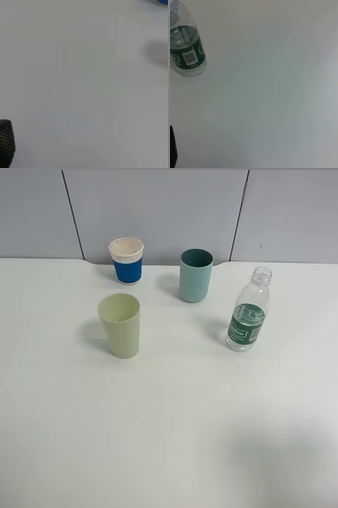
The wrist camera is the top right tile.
the bottle seen at (183, 48) distance (gripper tips): 10.8 inches.
